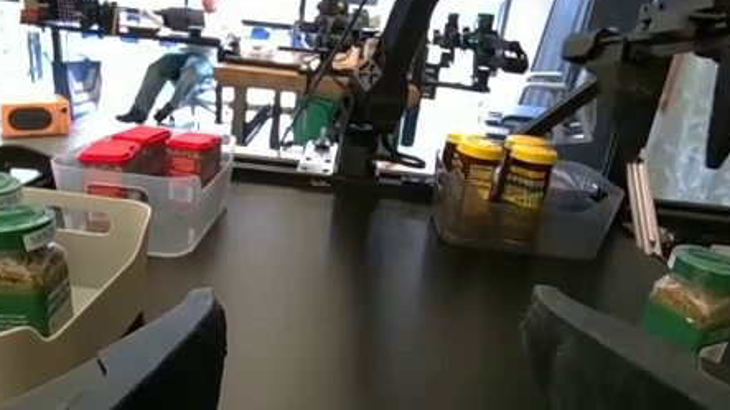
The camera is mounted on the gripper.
So how far away from us is point (x=267, y=298) in this picture? -> Around 46.5 cm
Point (x=526, y=4) — depth? -> Around 335.7 cm
I want the one farther from the camera, point (x=10, y=346) or point (x=671, y=399). -> Point (x=10, y=346)
For this image, determine the depth of point (x=653, y=312). -> Around 38.7 cm
From this vantage point, how far off is point (x=180, y=181)? -> Around 48.3 cm
